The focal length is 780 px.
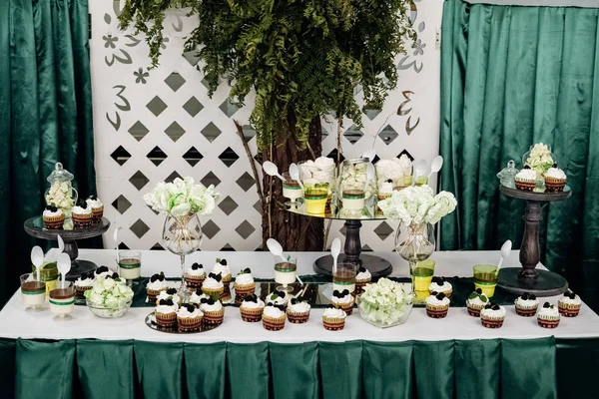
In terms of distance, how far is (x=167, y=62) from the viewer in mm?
3799

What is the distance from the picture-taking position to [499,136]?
381cm

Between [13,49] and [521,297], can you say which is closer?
[521,297]

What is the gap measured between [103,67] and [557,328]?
8.07ft

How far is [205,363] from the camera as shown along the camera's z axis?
2416 mm

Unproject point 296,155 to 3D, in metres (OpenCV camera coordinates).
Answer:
(-0.02, -0.21, 3.60)

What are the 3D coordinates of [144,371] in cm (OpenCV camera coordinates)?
(-48, 54, 242)

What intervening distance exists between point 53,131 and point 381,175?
5.53 feet

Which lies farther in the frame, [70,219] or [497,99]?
[497,99]

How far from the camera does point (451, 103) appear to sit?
12.5ft

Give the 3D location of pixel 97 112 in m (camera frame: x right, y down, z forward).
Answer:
(-1.01, -0.44, 3.88)

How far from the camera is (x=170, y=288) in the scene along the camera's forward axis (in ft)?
8.70

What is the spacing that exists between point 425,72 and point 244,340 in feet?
6.42

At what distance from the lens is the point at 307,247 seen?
3736mm

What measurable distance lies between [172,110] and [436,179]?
1.38m

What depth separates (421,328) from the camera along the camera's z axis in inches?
99.0

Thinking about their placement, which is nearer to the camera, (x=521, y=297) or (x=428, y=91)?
(x=521, y=297)

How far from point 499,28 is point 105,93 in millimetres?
1943

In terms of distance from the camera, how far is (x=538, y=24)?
367cm

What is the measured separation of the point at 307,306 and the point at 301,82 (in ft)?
3.45

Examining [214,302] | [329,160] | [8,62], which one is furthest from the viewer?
[8,62]

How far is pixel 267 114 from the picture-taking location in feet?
10.6

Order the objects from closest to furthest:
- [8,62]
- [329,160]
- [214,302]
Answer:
[214,302] < [329,160] < [8,62]
